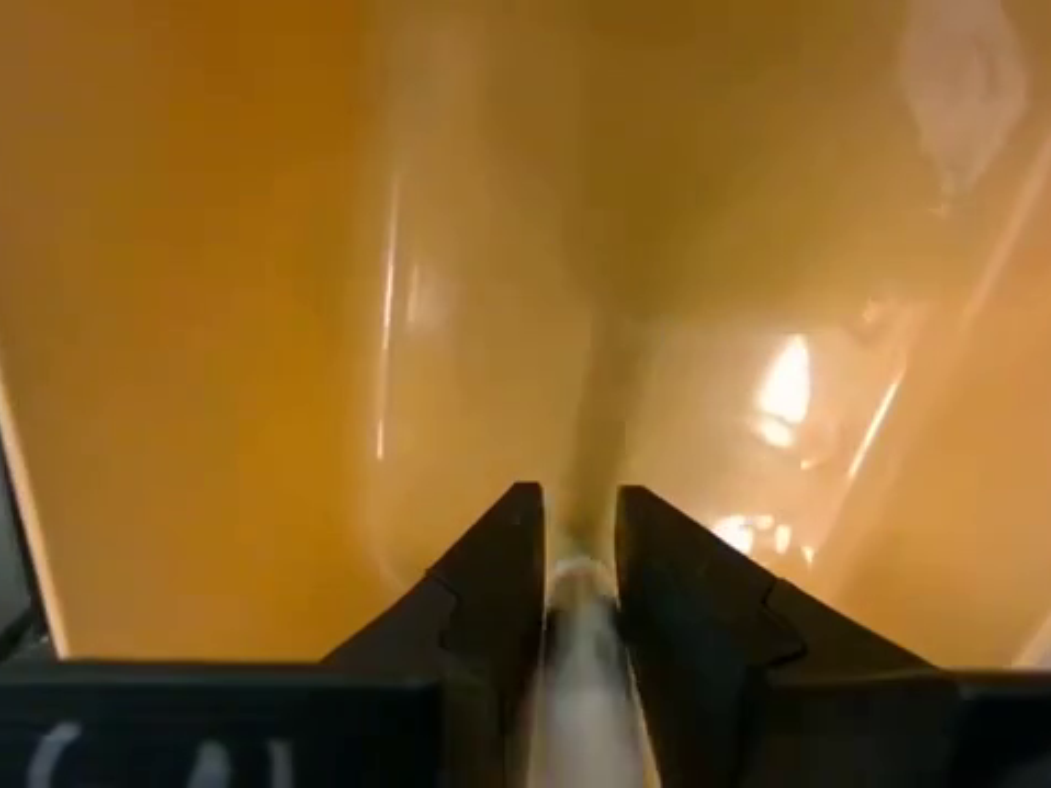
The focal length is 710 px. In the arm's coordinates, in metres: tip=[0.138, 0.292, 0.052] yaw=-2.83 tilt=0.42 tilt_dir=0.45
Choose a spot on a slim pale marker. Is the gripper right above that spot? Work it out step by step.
Slim pale marker: pixel (582, 655)
Where the gripper would land: (662, 411)
Error right in the image ≈ 0.006 m (measured in the arm's xy plane; from this camera angle, the point appears left of the landing spot)
Error up in the image ≈ -0.007 m
Image right, in the arm's axes = (cos(yaw), sin(yaw)) = (cos(-2.83), sin(-2.83)) = (-0.952, -0.307)
Image up, in the arm's axes = (-sin(yaw), cos(yaw)) = (0.307, -0.952)
Move = error right * image right + error up * image up = 0.006 * (-0.952, -0.307) + (-0.007) * (0.307, -0.952) = (-0.008, 0.005) m
Goal = tip + move = (0.138, 0.292) + (-0.008, 0.005) = (0.130, 0.297) m
Length of the move = sqrt((-0.008)^2 + 0.005^2) = 0.009 m
Lined up (within 0.02 m)? 0.009 < 0.02, so yes
